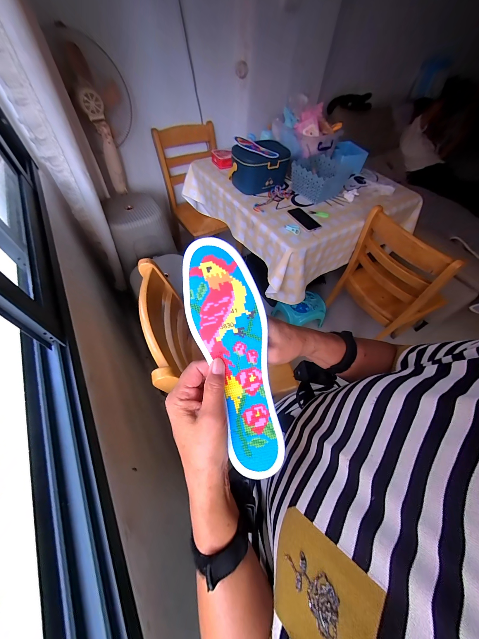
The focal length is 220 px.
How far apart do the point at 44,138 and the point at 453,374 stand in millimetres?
1201

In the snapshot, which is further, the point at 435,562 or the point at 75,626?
the point at 75,626

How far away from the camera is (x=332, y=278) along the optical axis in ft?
6.398

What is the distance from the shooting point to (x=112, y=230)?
106.1 centimetres

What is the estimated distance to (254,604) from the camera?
21.9cm

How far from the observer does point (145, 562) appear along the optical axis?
1.181 ft

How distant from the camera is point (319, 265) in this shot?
1.162 metres

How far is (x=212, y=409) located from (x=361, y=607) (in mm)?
156

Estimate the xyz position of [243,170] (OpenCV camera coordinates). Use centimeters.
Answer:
(1.8, -71.9, 107.4)

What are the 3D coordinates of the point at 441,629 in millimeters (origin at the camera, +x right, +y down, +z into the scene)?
(104, 160, 115)

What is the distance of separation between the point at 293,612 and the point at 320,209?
4.201 feet

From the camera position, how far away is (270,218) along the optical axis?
1048mm

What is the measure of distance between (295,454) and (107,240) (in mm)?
1202

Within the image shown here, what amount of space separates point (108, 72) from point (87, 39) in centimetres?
11.4

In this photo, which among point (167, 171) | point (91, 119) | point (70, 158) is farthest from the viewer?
point (167, 171)

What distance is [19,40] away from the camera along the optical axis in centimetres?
57.6

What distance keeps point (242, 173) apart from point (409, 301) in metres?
1.034

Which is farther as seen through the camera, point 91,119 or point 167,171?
point 167,171

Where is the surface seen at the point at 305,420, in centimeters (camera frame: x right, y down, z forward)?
(9.0, 13.8, 30.4)

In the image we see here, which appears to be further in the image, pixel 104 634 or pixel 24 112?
pixel 24 112

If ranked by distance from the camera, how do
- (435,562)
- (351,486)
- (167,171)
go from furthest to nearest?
(167,171) → (351,486) → (435,562)

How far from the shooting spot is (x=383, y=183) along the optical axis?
53.05 inches

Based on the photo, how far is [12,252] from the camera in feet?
1.695
